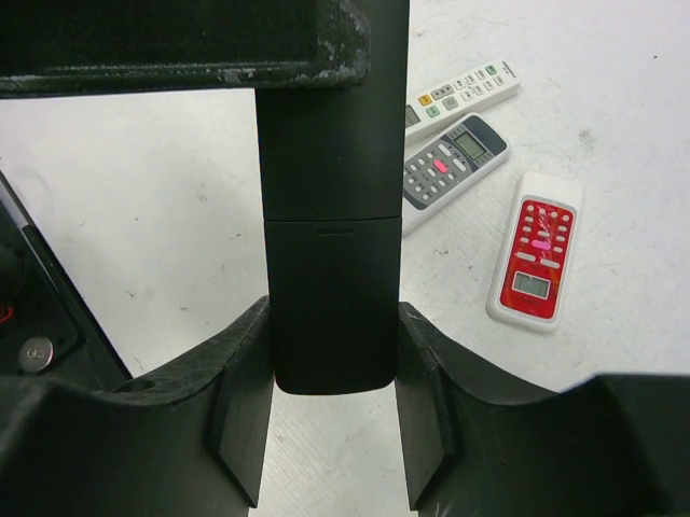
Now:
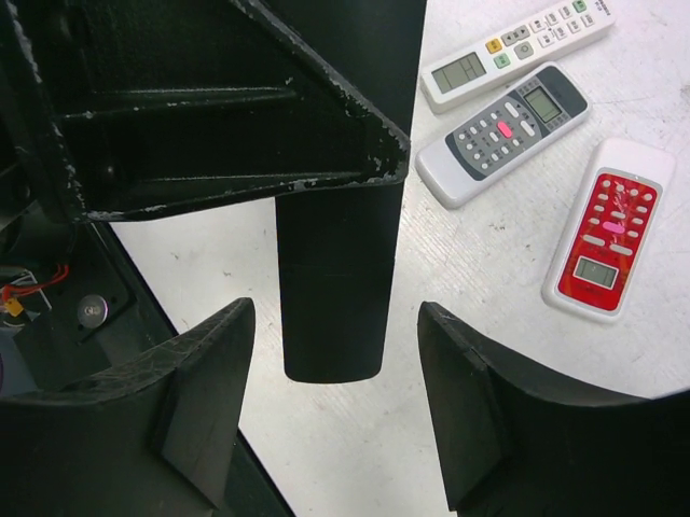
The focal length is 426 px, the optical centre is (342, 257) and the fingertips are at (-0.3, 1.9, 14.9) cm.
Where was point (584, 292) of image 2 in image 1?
[523, 303]
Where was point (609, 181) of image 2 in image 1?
[532, 206]
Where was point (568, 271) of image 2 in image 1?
[507, 285]
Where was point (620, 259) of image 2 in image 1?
[550, 271]
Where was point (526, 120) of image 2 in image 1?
[458, 158]
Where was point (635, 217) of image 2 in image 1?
[558, 235]
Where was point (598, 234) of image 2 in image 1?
[529, 251]
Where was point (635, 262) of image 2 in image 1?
[563, 274]
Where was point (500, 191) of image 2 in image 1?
[441, 220]
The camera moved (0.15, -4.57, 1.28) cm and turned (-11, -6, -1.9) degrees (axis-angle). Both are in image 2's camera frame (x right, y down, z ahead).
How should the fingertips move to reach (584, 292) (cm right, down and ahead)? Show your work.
Match in image 1: (523, 303)
Lens distortion: small
Corrected for the turn = (523, 303) rotated by (11, 6, 1.9) degrees = (577, 228)
Shift in y = 228 - 292 = -64 px
Pixels from centre = 228 - 257 = -29 px
Depth = (focal length × move down - pixels from centre × move ahead) / shift = (426 × (-4.57) - (-29) × 1.28) / (-64) = (-1946.82 - (-37.12)) / (-64) = -1909.7 / (-64) = 29.8 cm
Right of the camera ≈ 17.1 cm
Down from the camera ≈ 2.5 cm
Offset = (right, down, depth) - fingertips = (17.1, 2.5, 29.8) - (-0.3, 1.9, 14.9) = (17.4, 0.6, 14.9) cm
Between the fingers? no
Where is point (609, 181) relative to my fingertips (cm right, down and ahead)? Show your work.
Match in image 1: (532, 206)
Lens distortion: small
Corrected for the turn = (532, 206) rotated by (11, 6, 1.9) degrees = (601, 122)
Shift in y = 122 - 181 = -59 px
Pixels from centre = 122 - 257 = -135 px
Depth = (focal length × move down - pixels from centre × move ahead) / shift = (426 × (-4.57) - (-135) × 1.28) / (-59) = (-1946.82 - (-172.8)) / (-59) = -1774.02 / (-59) = 30.1 cm
Right of the camera ≈ 19.1 cm
Down from the camera ≈ -5.4 cm
Offset = (right, down, depth) - fingertips = (19.1, -5.4, 30.1) - (-0.3, 1.9, 14.9) = (19.4, -7.3, 15.2) cm
Between the fingers? no
